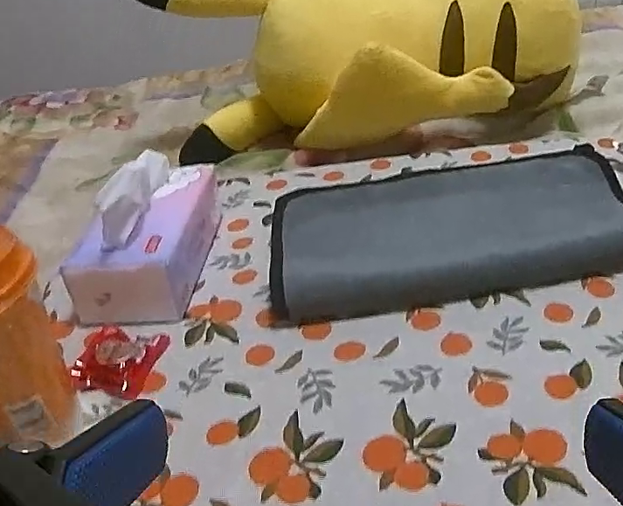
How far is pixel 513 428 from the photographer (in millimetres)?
345

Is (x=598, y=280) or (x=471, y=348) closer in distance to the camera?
(x=471, y=348)

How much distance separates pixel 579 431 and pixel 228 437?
204 mm

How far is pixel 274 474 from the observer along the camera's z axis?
1.143 ft

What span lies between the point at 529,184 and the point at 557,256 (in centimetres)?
12.5

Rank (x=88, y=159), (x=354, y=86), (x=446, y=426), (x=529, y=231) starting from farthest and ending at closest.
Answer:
(x=88, y=159) → (x=354, y=86) → (x=529, y=231) → (x=446, y=426)

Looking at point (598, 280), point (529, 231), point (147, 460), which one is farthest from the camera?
point (529, 231)

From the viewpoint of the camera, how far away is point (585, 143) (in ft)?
1.999

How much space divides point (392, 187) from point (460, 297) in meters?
0.168

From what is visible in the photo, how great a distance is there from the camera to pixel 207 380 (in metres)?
0.423

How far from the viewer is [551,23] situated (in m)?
0.655

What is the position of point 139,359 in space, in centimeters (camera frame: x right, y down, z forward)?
(-12.0, 7.3, 43.8)

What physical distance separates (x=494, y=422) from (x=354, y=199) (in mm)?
272

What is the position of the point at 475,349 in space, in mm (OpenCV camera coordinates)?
(105, 62, 406)

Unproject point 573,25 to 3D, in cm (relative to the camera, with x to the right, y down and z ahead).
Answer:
(29.5, -26.2, 66.9)

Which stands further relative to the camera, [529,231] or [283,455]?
[529,231]

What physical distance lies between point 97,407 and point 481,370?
0.835 ft

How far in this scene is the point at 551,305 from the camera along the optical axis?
429 mm

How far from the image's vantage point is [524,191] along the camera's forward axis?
0.538 metres

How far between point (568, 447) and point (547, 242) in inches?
6.85

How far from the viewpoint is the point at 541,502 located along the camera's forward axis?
299mm

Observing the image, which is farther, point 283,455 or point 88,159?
point 88,159

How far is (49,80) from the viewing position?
1810mm
